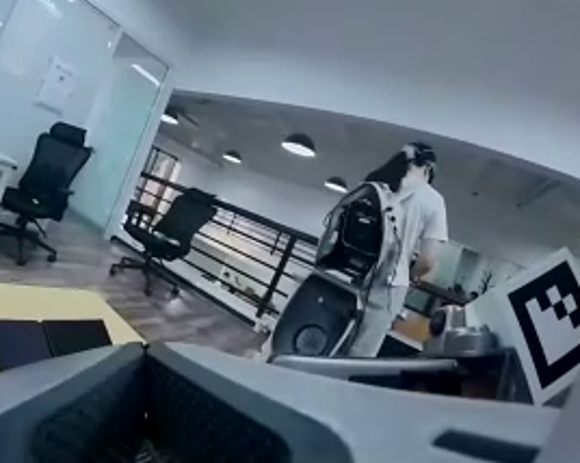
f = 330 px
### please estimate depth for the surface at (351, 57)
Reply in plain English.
Roughly 3.14m from the viewpoint.

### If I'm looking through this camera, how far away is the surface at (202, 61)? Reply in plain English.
3.58m.

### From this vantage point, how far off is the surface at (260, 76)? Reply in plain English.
Around 3.38m.

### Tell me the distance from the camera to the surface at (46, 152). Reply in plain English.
Depth: 2.09m.

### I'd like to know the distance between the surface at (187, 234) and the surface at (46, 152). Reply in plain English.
approx 1.48m

